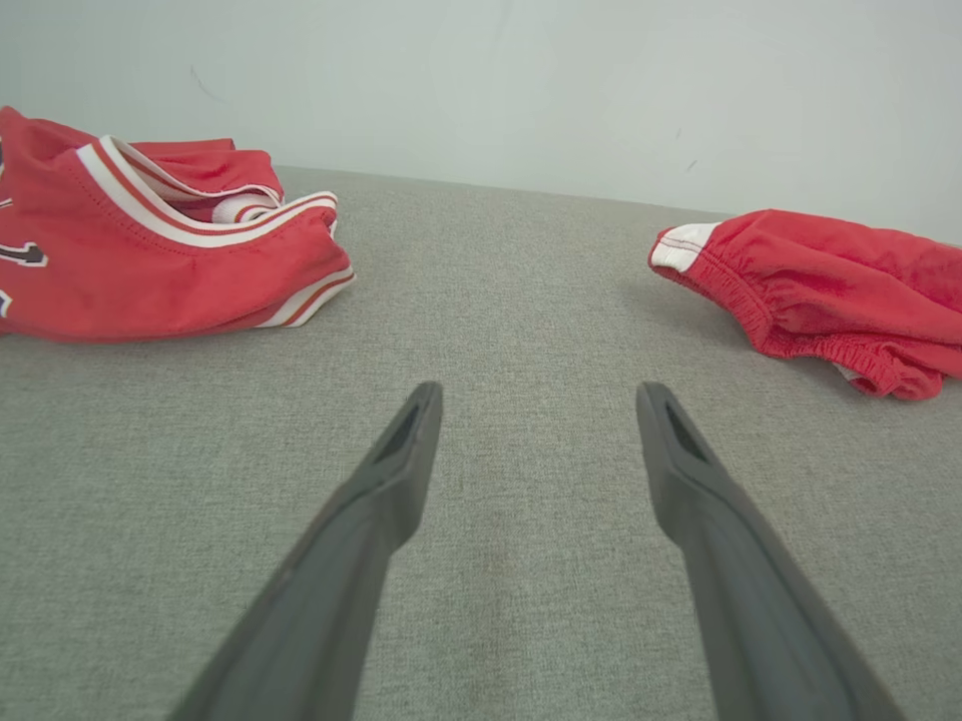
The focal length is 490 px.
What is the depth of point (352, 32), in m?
0.49
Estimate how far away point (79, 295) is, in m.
0.20
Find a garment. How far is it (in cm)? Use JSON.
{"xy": [82, 236], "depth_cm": 20.1}
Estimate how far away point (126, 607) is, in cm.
15.3
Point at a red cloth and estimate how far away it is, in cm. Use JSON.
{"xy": [871, 298], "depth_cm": 27.3}
